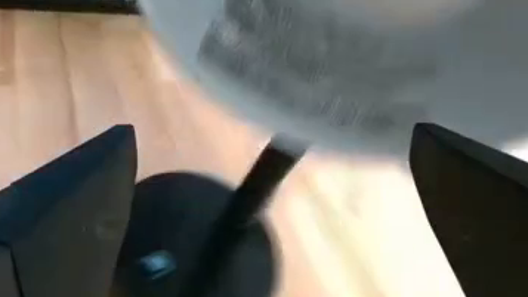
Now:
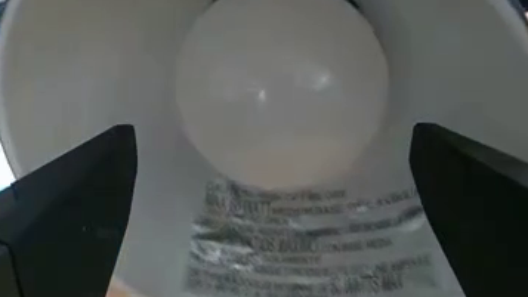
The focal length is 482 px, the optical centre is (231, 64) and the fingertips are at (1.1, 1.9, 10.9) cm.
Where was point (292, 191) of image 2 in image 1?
[351, 21]
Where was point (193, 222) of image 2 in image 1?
[221, 0]
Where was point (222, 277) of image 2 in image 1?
[233, 57]
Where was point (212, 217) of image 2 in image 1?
[237, 4]
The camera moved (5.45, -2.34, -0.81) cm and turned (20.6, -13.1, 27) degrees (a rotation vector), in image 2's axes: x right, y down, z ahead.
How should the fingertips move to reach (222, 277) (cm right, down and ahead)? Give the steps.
Same point in image 1: (233, 57)
Lens distortion: small
Corrected for the turn = (233, 57) rotated by (-20.6, 13.1, -27) degrees = (385, 206)
Disparity in x = 385 − 222 = 163 px
Pixels from centre = 385 − 231 = 154 px
Depth = (focal length × move right − pixels from centre × move ahead) / disparity = (482 × 5.45 − 154 × (-0.81)) / 163 = (2626.9 − (-124.74)) / 163 = 2751.64 / 163 = 16.9 cm
Right of the camera = (x − centre x) × depth / focal length = (222 − 231) × 16.9 / 482 = -0.3 cm
Down from the camera = (y − centre y) × depth / focal length = (277 − 64) × 16.9 / 482 = 7.5 cm
From the fingertips = (right, down, depth) − fingertips = (-0.3, 7.5, 16.9) − (1.1, 1.9, 10.9) = (-1.4, 5.6, 6.0) cm
Would the fingertips close on that exact spot? no
